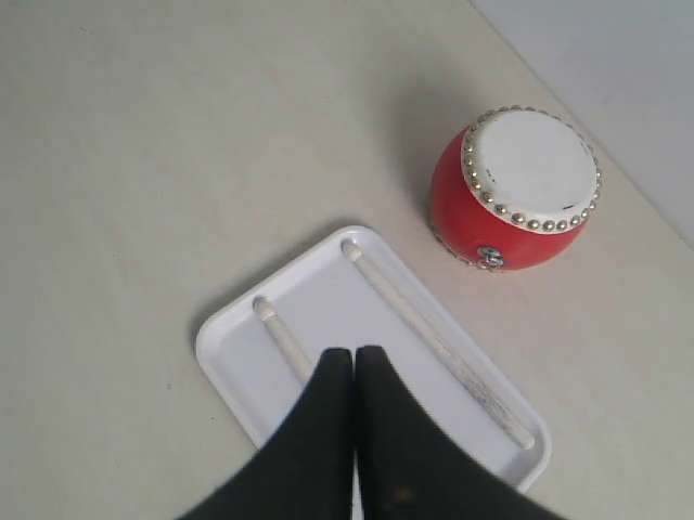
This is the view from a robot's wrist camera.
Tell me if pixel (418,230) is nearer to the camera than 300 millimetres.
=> No.
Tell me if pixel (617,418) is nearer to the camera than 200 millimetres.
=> No.
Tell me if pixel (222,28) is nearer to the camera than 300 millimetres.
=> No.
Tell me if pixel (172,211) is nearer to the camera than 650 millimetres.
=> Yes.
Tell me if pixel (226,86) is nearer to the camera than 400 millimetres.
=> No.
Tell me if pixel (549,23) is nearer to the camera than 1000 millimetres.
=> Yes.
